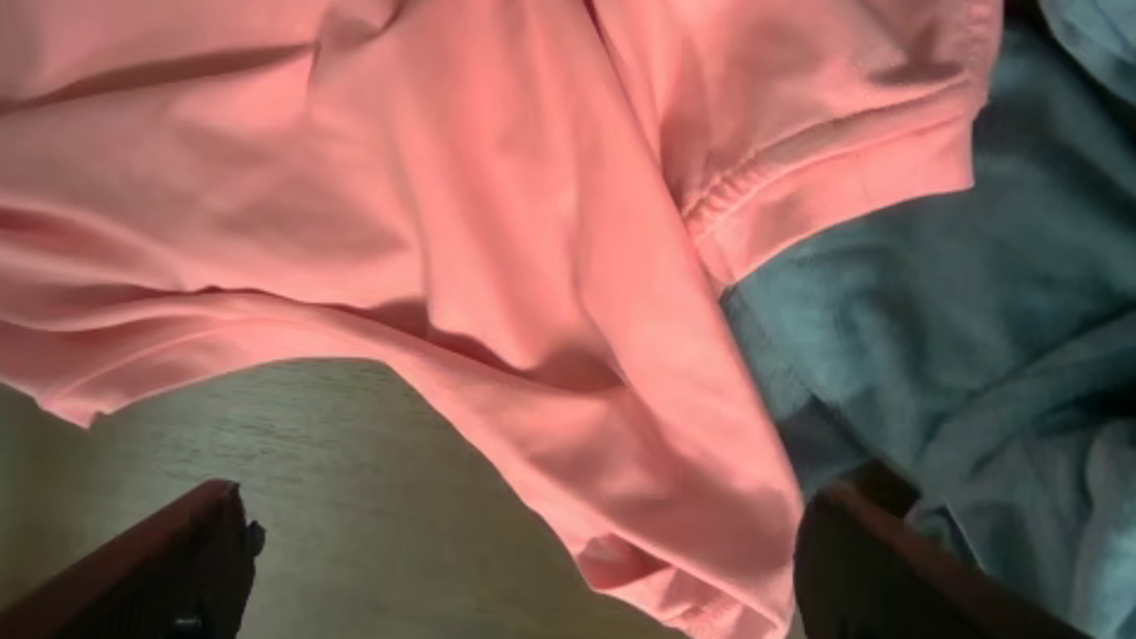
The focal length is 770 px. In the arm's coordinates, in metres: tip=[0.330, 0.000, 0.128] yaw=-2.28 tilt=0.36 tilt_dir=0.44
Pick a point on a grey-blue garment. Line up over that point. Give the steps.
Grey-blue garment: at (1021, 334)
Where the gripper would land: (678, 240)
Offset right in the picture ~ 0.082 m
Offset up in the picture ~ -0.010 m
Picture right, in the arm's axes = (cos(yaw), sin(yaw)) = (cos(-2.28), sin(-2.28)) = (-0.651, -0.759)
Picture up, in the arm's axes = (-sin(yaw), cos(yaw)) = (0.759, -0.651)
Move = offset right * picture right + offset up * picture up = 0.082 * (-0.651, -0.759) + (-0.010) * (0.759, -0.651) = (-0.061, -0.056) m
New position = tip + move = (0.330, 0.000) + (-0.061, -0.056) = (0.269, -0.056) m
Distance to move = sqrt((-0.061)**2 + (-0.056)**2) = 0.083 m
Lined up before moving (within 0.02 m)? 0.083 >= 0.02, so no
